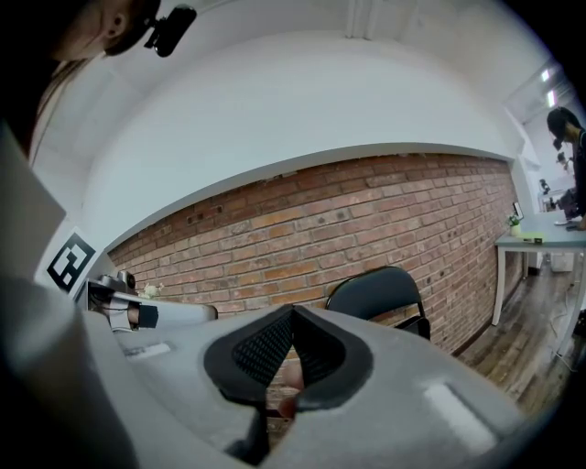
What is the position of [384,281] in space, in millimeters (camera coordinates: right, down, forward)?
(355, 176, 496)

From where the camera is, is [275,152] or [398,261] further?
[398,261]

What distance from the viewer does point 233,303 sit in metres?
0.584

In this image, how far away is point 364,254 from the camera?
1.811 feet

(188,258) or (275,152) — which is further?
(188,258)

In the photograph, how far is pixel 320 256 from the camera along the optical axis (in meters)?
0.565

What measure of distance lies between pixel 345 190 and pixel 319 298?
0.474 m

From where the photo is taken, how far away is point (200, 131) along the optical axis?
0.479 m

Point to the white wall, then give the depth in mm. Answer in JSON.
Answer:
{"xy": [301, 120], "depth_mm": 454}

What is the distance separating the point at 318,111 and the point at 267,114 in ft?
0.689

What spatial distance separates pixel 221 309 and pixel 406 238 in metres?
0.935

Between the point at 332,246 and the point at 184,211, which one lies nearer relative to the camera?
the point at 332,246

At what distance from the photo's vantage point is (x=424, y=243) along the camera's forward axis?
531 millimetres

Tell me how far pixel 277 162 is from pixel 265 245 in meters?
0.331

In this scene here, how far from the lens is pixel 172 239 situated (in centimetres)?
62.4

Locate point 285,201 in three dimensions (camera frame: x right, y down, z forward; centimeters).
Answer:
(-4.8, -16.0, 58.5)

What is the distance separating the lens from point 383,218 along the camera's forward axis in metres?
0.553

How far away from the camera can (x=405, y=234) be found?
0.542 metres
